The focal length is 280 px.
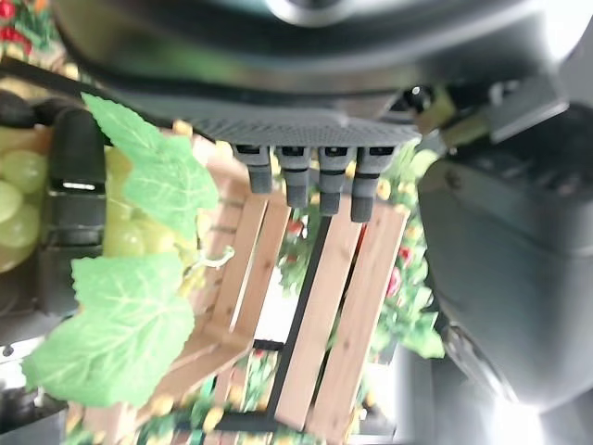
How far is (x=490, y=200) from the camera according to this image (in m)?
0.06

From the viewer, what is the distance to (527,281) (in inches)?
2.45

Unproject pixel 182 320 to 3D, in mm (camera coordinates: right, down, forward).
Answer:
(-75, 52, 164)

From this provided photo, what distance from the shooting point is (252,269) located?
0.67 metres

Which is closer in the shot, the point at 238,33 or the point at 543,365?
the point at 238,33

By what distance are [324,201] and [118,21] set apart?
132 mm

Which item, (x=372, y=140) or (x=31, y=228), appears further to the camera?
(x=31, y=228)

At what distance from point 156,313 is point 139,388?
1.57 inches

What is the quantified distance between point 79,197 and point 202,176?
0.07 metres

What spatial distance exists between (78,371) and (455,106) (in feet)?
0.60

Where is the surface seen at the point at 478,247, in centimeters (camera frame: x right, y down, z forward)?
(4.1, 0.4, 6.8)

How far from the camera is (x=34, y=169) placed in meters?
0.14

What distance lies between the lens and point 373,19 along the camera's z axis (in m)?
0.04

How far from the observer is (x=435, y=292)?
0.305 ft

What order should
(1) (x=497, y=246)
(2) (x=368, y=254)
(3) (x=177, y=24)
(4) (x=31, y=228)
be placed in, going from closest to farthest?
1. (3) (x=177, y=24)
2. (1) (x=497, y=246)
3. (4) (x=31, y=228)
4. (2) (x=368, y=254)

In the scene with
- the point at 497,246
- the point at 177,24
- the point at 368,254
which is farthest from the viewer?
the point at 368,254

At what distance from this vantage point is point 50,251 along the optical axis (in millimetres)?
148

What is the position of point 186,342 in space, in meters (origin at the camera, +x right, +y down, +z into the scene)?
(-0.284, 0.256, 0.649)

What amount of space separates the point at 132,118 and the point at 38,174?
5.5 centimetres

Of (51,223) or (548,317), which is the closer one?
(548,317)

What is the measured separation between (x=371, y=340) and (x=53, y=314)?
0.47m

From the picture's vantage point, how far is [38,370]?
0.13m

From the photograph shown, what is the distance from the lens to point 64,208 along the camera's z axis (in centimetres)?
14.7
